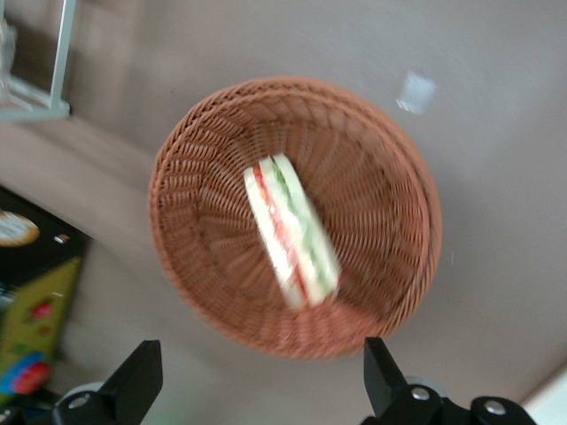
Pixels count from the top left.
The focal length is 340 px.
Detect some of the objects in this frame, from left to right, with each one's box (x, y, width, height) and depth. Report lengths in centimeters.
1. black and yellow box: [0, 187, 87, 219], 41.0 cm
2. light blue metal rack: [0, 0, 76, 122], 39.1 cm
3. brown wicker basket: [150, 77, 291, 282], 34.6 cm
4. wrapped sandwich: [244, 154, 96, 156], 30.6 cm

